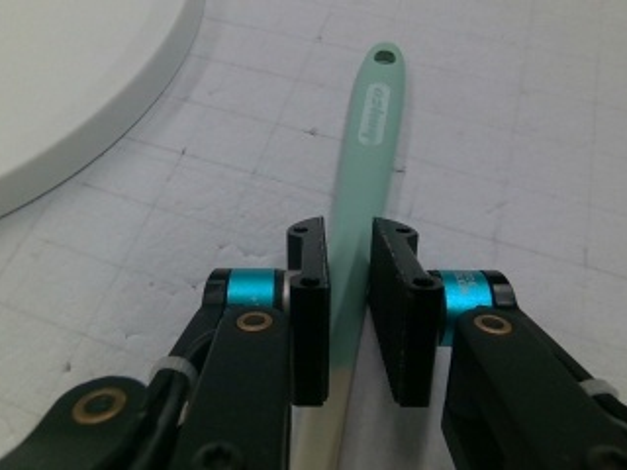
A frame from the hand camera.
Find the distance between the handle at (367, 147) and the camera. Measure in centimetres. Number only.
12
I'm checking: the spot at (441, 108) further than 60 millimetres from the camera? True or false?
True.
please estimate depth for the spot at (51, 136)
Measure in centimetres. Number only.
12
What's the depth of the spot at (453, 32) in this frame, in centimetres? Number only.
15
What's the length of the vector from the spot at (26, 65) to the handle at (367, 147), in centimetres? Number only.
11
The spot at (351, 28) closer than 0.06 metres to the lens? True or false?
False.
